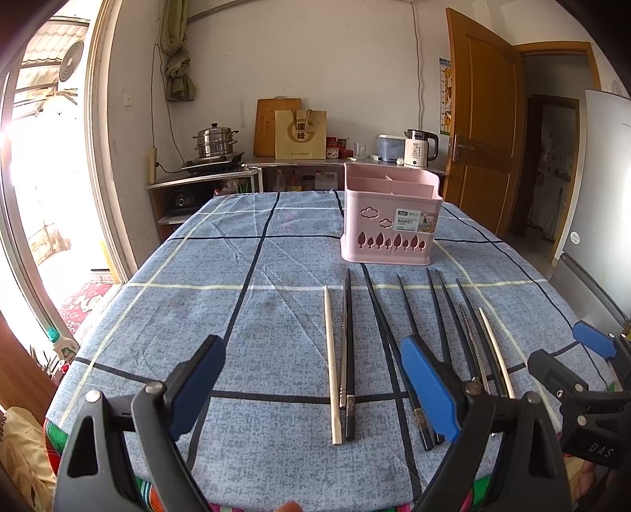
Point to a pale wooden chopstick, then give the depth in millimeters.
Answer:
[330,364], 208 millimeters

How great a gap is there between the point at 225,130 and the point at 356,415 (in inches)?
61.66

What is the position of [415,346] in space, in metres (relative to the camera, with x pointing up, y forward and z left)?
(-0.033, 0.094, -0.045)

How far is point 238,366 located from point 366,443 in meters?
0.13

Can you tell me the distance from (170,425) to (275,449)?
0.12 metres

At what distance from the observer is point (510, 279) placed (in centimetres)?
31.6

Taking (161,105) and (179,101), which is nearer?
(161,105)

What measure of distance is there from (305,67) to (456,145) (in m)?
1.14

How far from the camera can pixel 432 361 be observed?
0.269 ft

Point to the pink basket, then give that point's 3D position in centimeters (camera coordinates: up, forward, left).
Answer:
(389,232), at (5.6, 34.2, -11.3)

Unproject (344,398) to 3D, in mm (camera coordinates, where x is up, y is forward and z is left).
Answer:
(-105, 177, -26)

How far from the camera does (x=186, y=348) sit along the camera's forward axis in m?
0.22

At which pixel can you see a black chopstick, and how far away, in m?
(348, 354), 0.219 m

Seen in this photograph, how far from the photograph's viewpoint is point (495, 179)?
1290 millimetres

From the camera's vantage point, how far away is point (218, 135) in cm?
123.2

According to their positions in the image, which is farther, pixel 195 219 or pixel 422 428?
pixel 195 219

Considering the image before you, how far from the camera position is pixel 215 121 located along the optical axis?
4.678 feet

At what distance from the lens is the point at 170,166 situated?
1396mm

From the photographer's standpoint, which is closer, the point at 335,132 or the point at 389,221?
the point at 389,221

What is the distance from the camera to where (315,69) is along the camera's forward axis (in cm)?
126.4
